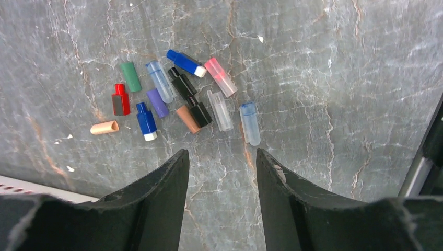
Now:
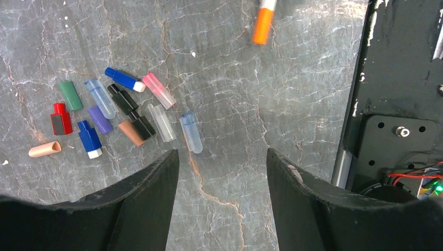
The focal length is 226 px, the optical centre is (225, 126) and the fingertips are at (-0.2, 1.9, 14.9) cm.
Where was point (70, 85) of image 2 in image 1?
[131, 66]
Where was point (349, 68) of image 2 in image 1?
out of view
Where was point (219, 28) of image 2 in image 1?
[294, 11]
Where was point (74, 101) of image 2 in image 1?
[134, 82]
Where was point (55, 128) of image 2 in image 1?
[115, 108]
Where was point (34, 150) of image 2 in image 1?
[95, 127]
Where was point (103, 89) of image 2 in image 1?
[162, 72]
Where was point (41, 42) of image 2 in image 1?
[106, 21]
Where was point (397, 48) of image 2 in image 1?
out of view
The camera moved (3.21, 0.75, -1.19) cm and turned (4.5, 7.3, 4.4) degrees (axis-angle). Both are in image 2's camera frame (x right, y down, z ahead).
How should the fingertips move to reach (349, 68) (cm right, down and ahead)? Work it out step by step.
In image 1: out of view, so can't triangulate
Depth ≈ 22.1 cm
Right of the camera ≈ 12.3 cm
Down from the camera ≈ -5.7 cm
Offset = (right, down, depth) - fingertips = (12.3, -5.7, 22.1) - (-0.2, 1.9, 14.9) = (12.5, -7.6, 7.2) cm
Is that point where the fingertips would close? no
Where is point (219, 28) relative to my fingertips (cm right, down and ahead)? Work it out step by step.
In image 1: (294, 11)
Lens distortion: small
With the camera's turn undone = (294, 11) rotated by (-4.5, -7.3, -4.4) degrees = (254, 32)
Shift in x = 254 - 219 = 35 px
Pixels from centre = 254 - 225 = 29 px
Depth = (focal length × move right - pixels from centre × move ahead) / shift = (226 × 3.21 - 29 × (-1.19)) / 35 = (725.46 - (-34.51)) / 35 = 759.97 / 35 = 21.7 cm
Right of the camera = (x - centre x) × depth / focal length = (219 - 225) × 21.7 / 226 = -0.6 cm
Down from the camera = (y - centre y) × depth / focal length = (28 - 126) × 21.7 / 226 = -9.4 cm
Offset = (right, down, depth) - fingertips = (-0.6, -9.4, 21.7) - (-0.2, 1.9, 14.9) = (-0.4, -11.3, 6.8) cm
Is that point where the fingertips would close? no
